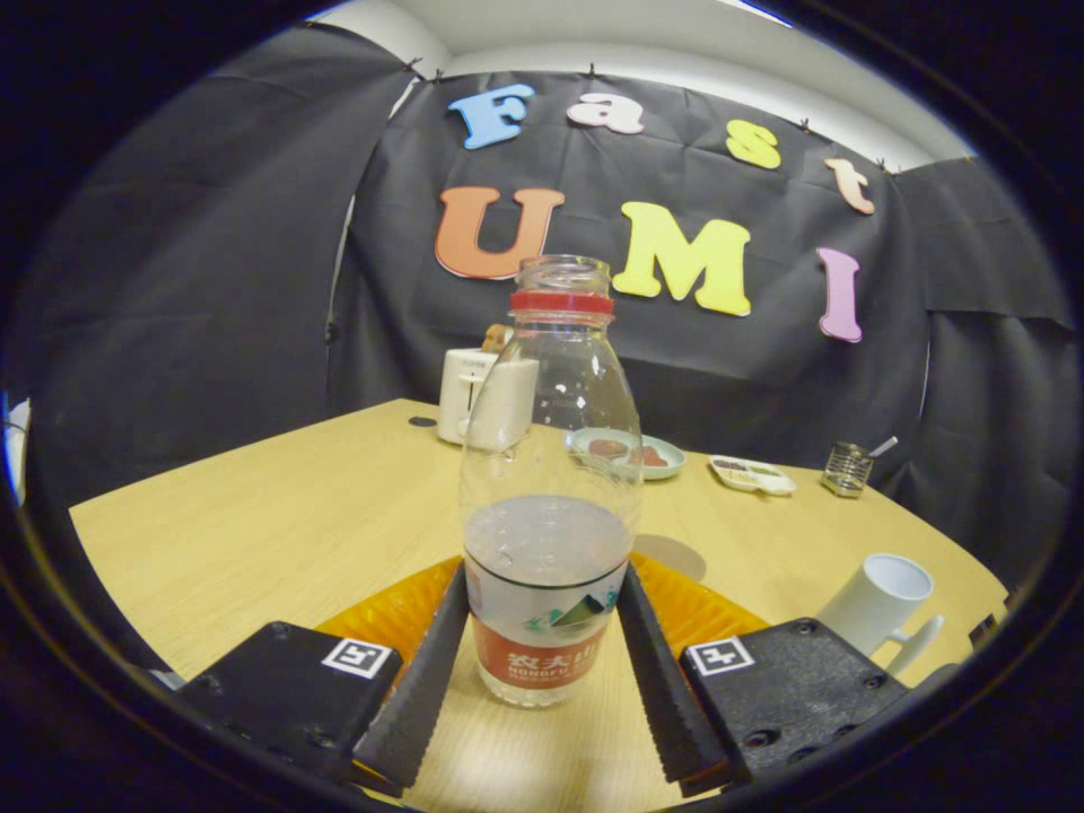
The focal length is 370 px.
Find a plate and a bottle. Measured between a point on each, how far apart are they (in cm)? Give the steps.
Plate: at (669, 472), depth ≈ 53.1 cm
Bottle: at (553, 430), depth ≈ 9.8 cm
Difference in the image plane ≈ 20.5 cm
Depth difference = 53.1 - 9.8 = 43.3 cm
Straight-line distance = sqrt(difference in the image plane^2 + depth difference^2) = sqrt(20.5^2 + 43.3^2) = 47.9 cm
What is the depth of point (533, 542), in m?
0.10
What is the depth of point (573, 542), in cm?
10.1
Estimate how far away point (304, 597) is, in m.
0.20
